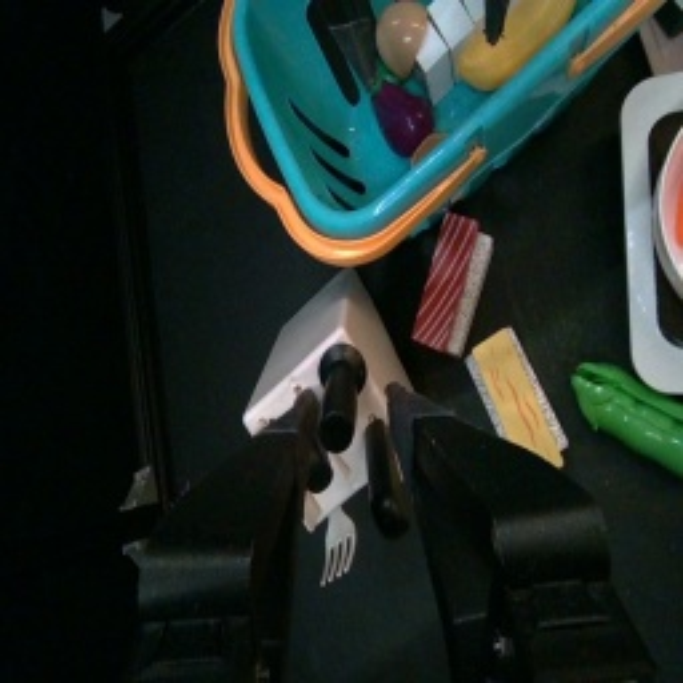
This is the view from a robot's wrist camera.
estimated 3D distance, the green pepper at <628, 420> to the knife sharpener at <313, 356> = 20.1 cm
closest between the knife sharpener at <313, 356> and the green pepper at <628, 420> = the knife sharpener
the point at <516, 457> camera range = 9.0 cm
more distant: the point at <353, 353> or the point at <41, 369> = the point at <41, 369>
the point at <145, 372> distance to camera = 41.6 cm
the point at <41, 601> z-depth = 29.1 cm
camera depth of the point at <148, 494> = 38.6 cm
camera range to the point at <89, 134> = 44.4 cm
